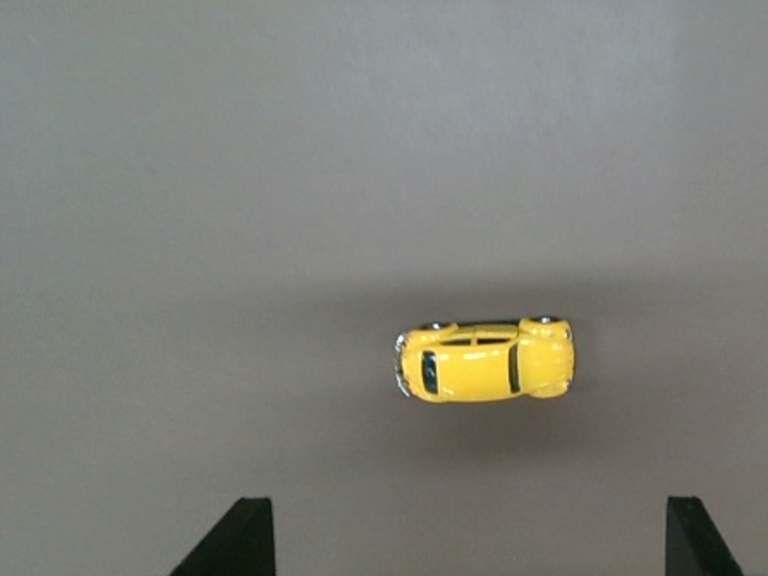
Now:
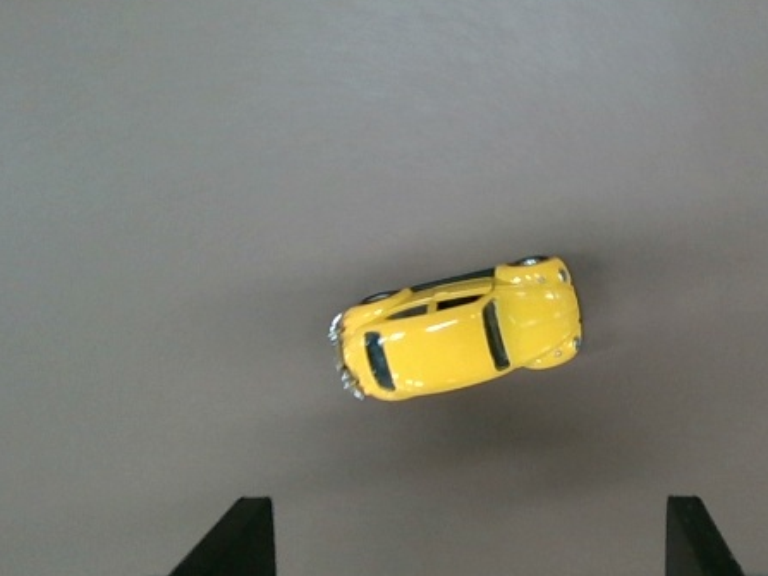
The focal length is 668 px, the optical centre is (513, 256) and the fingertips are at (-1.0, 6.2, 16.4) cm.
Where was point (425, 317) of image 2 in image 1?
[467, 347]
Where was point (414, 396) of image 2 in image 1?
[447, 401]
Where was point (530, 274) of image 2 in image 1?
[544, 329]
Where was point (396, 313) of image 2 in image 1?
[447, 341]
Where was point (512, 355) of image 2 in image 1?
[523, 384]
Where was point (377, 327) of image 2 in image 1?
[432, 348]
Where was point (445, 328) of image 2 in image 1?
[479, 358]
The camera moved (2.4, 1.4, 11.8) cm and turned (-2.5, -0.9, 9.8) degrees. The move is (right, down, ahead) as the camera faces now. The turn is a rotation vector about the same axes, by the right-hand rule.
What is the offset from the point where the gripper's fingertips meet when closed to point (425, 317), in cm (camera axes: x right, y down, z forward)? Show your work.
Match in image 1: (467, 347)
Lens distortion: small
Corrected for the turn = (467, 347) rotated by (2.5, 0.9, -9.8) degrees = (491, 323)
Shift in x = 491 - 425 = 66 px
Pixels from centre = 491 - 513 = -22 px
Depth = (focal length × move right - pixels from centre × move ahead) / shift = (668 × 2.4 - (-22) × 11.8) / 66 = (1603.2 - (-259.6)) / 66 = 1862.8 / 66 = 28.2 cm
Right of the camera = (x - centre x) × depth / focal length = (425 - 513) × 28.2 / 668 = -3.7 cm
Down from the camera = (y - centre y) × depth / focal length = (317 - 256) × 28.2 / 668 = 2.6 cm
From the fingertips = (right, down, depth) - fingertips = (-3.7, 2.6, 28.2) - (-1.0, 6.2, 16.4) = (-2.7, -3.6, 11.8) cm
Would closing now pinch that exact spot? no
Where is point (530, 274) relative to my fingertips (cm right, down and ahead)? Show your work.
Match in image 1: (544, 329)
Lens distortion: small
Corrected for the turn = (544, 329) rotated by (2.5, 0.9, -9.8) degrees = (564, 293)
Shift in x = 564 - 530 = 34 px
Pixels from centre = 564 - 513 = 51 px
Depth = (focal length × move right - pixels from centre × move ahead) / shift = (668 × 2.4 - 51 × 11.8) / 34 = (1603.2 - 601.8) / 34 = 1001.4 / 34 = 29.5 cm
Right of the camera = (x - centre x) × depth / focal length = (530 - 513) × 29.5 / 668 = 0.8 cm
Down from the camera = (y - centre y) × depth / focal length = (274 - 256) × 29.5 / 668 = 0.8 cm
From the fingertips = (right, down, depth) - fingertips = (0.8, 0.8, 29.5) - (-1.0, 6.2, 16.4) = (1.8, -5.4, 13.1) cm
Would closing now pinch that exact spot? no
